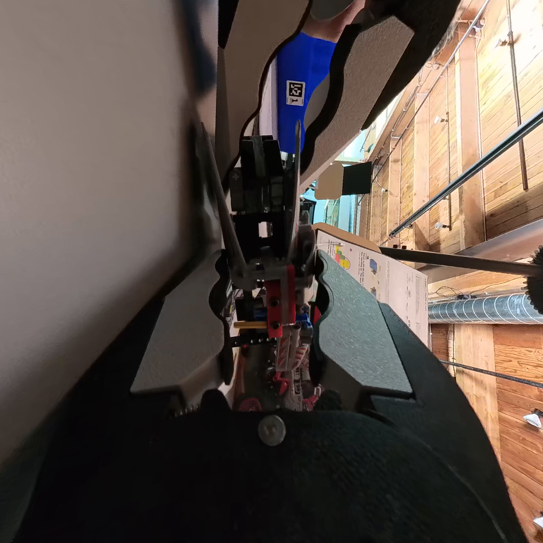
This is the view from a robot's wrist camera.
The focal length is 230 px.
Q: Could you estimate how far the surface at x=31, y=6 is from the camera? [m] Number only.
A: 0.045
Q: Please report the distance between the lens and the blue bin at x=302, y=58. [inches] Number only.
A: 13.3
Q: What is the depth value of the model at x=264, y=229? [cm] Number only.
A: 15.3
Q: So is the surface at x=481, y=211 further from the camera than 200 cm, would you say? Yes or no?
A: Yes.
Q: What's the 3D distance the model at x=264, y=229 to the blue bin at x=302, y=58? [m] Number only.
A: 0.345
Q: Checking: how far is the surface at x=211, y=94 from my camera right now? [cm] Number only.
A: 13.3
